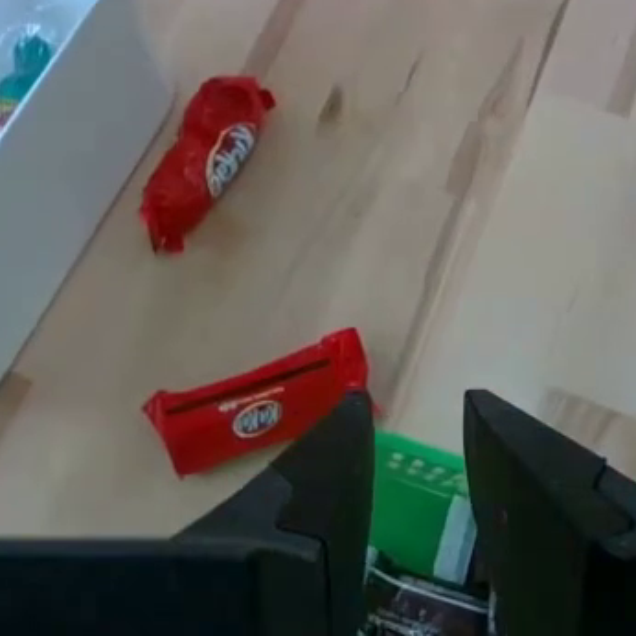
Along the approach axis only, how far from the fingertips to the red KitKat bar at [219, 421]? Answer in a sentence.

Measured along the approach axis, the fingertips are short of the red KitKat bar at [219, 421] by 100 millimeters.

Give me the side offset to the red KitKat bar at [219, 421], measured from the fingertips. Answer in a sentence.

The horizontal offset in the image from the tool tip to the red KitKat bar at [219, 421] is 66 millimeters to the left.

